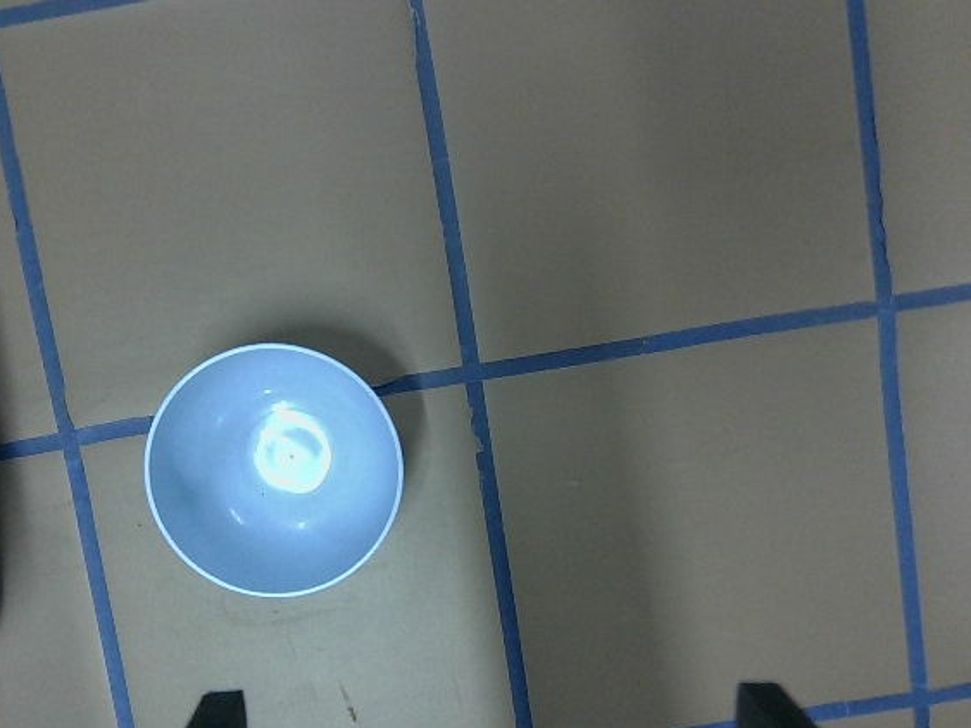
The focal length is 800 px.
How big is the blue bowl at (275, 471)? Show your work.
Physical size ≈ 13.7 cm
Edges: (145, 470), (402, 470)
Size in the image = 402 - 145 = 257 px
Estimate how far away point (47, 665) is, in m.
0.49
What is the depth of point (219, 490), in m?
0.47
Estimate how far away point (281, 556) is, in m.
0.46
